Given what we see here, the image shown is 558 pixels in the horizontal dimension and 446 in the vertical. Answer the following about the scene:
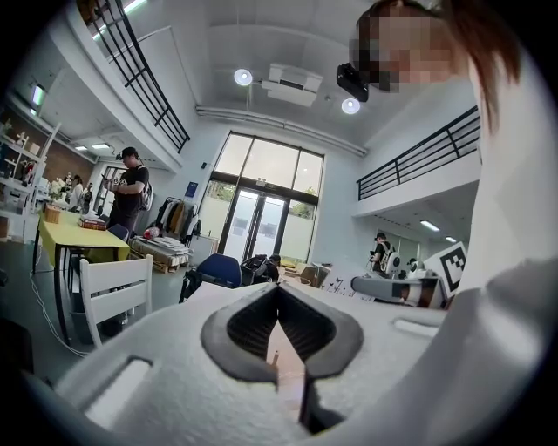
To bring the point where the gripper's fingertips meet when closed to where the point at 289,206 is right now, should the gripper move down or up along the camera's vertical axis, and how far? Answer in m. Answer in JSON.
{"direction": "up", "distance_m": 0.490}

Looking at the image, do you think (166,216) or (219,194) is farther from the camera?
(219,194)

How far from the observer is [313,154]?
14.495 feet

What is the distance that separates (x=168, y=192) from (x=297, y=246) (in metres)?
4.279

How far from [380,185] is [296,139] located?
3.055 metres

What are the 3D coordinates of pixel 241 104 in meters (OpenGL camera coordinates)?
(-1.377, 4.239, -3.815)

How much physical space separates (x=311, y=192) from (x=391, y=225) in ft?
11.368

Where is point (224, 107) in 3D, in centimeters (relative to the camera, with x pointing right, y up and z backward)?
(-196.7, 410.6, -371.4)

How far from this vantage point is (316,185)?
4.251 m

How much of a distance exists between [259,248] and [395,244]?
5273 millimetres

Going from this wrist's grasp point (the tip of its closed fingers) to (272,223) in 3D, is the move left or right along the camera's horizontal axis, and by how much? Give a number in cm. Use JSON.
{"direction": "left", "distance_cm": 19.3}

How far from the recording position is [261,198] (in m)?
3.985

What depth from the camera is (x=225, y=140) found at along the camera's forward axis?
4011 millimetres

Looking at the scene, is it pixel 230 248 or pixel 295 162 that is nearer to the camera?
pixel 230 248

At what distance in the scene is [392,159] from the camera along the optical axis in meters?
2.673

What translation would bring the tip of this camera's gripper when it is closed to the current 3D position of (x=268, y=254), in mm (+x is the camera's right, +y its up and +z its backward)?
(-318, -969, -3671)

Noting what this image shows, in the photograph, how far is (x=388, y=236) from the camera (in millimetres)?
4189

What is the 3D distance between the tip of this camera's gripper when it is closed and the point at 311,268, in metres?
3.096

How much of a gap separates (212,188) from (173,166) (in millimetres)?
1385

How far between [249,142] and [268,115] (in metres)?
1.138

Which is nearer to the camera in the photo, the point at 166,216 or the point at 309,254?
the point at 166,216

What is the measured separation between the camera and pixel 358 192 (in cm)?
408.0

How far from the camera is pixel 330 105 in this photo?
10.954ft

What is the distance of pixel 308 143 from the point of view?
4.113 m

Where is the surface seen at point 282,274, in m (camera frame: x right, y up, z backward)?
(0.074, -1.192, -2.730)
